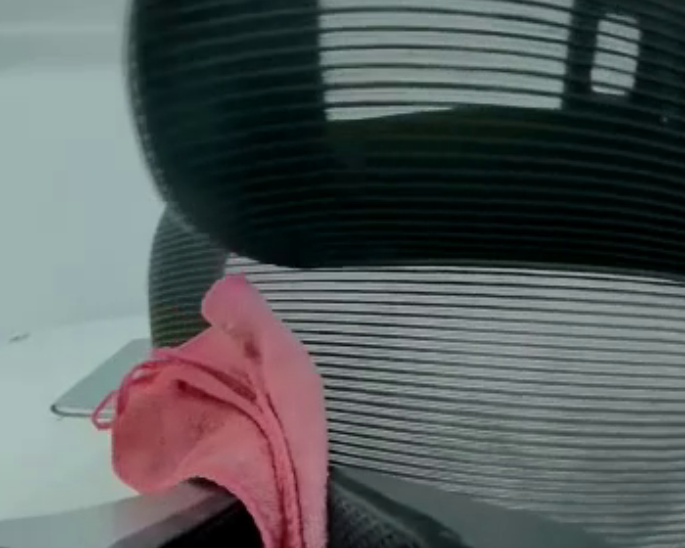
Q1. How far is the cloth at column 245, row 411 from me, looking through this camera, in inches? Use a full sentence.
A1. Relative to the camera, the cloth at column 245, row 411 sits at a depth of 3.6 inches.

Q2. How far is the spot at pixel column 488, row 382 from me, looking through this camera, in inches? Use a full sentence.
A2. The depth of the spot at pixel column 488, row 382 is 4.5 inches.

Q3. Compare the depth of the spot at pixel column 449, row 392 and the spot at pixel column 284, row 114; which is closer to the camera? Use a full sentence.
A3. When the spot at pixel column 449, row 392 and the spot at pixel column 284, row 114 are compared by distance to the camera, the closer is the spot at pixel column 284, row 114.

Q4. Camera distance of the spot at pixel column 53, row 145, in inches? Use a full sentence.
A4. The camera sees the spot at pixel column 53, row 145 at a depth of 26.0 inches.

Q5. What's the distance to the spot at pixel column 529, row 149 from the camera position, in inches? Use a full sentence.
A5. Judging by eye, the spot at pixel column 529, row 149 is 2.9 inches from the camera.

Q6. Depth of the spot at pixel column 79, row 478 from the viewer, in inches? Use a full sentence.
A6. The spot at pixel column 79, row 478 is at a depth of 6.2 inches.

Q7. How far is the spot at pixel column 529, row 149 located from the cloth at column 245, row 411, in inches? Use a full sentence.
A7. As the crow flies, the spot at pixel column 529, row 149 to the cloth at column 245, row 411 is 4.7 inches.

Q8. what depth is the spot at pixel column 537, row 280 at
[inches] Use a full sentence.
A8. In camera coordinates, the spot at pixel column 537, row 280 has a depth of 4.5 inches.

